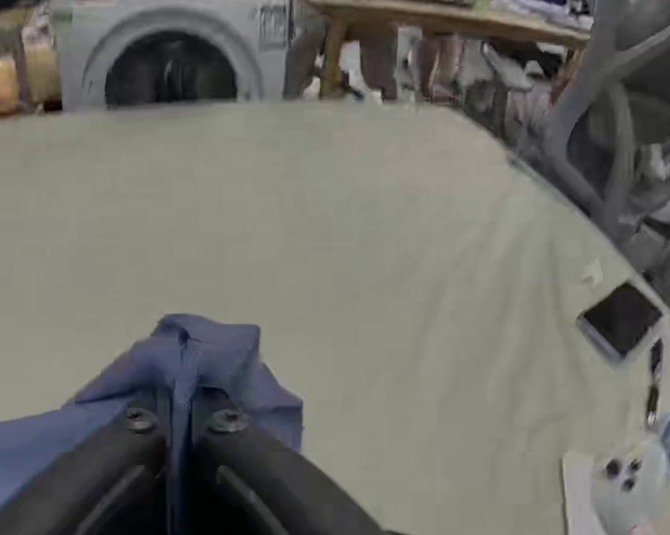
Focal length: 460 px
Between the spot at pixel column 528, row 56 and the spot at pixel column 407, row 293, what's the distance (meters)?
About 3.742 metres

How far does the spot at pixel column 341, row 425 lie from the point of view of this shot (meters)?
About 0.354 metres

Which sits further from the lens, the spot at pixel column 407, row 293 or the spot at pixel column 385, row 364?
The spot at pixel column 407, row 293

For the spot at pixel column 35, row 159 and the spot at pixel column 37, row 221, whose distance to the camera is larger?
The spot at pixel column 35, row 159

Which is farther out, the spot at pixel column 528, row 56 or the spot at pixel column 181, row 309?
The spot at pixel column 528, row 56

